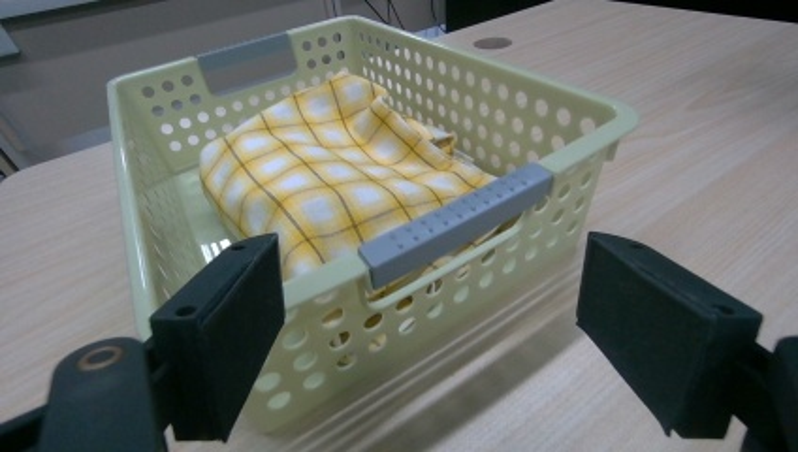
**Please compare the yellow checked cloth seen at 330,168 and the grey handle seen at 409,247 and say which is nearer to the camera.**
the grey handle

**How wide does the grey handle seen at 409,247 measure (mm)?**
roughly 14 mm

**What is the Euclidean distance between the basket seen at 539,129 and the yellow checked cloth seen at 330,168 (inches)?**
roughly 5 in

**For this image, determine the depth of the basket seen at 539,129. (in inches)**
roughly 9 in

